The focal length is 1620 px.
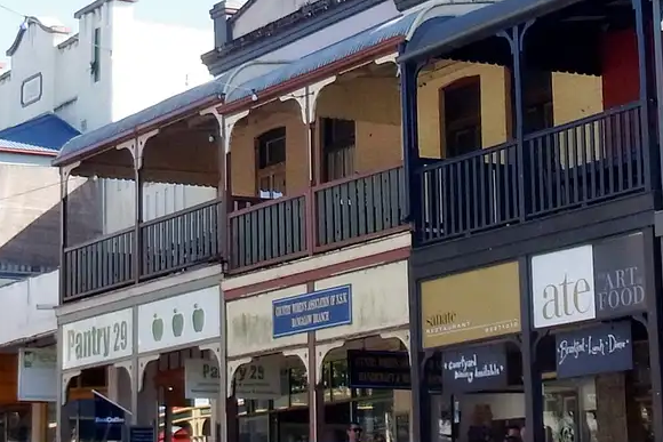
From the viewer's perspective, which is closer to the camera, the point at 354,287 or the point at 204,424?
the point at 354,287

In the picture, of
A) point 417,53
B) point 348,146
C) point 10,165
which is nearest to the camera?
point 417,53

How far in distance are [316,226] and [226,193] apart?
2386 mm

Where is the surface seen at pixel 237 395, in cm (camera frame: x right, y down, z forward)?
(-142, 264, 2438)

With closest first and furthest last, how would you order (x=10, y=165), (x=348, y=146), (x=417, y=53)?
1. (x=417, y=53)
2. (x=348, y=146)
3. (x=10, y=165)

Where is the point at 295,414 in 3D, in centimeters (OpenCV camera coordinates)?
(-59, 319, 2673)

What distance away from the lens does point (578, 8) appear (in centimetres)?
1934

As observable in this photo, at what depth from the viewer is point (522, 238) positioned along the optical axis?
1892 cm

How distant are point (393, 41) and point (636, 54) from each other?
302cm

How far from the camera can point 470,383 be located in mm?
19678

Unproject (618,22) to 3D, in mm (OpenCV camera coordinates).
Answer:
(3514, -2433, 20102)

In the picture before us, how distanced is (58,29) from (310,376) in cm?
1668

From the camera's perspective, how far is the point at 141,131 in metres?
25.8

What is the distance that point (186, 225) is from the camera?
1006 inches

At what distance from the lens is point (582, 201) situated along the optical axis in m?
18.2

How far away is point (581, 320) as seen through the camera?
17.9 m

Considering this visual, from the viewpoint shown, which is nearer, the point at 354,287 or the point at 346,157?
the point at 354,287

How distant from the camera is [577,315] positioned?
58.9 ft

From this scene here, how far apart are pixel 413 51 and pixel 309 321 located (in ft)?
13.4

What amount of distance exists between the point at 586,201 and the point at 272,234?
640cm

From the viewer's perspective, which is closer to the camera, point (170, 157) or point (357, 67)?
point (357, 67)

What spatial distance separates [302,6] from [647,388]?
981 centimetres

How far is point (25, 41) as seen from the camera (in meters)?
37.3
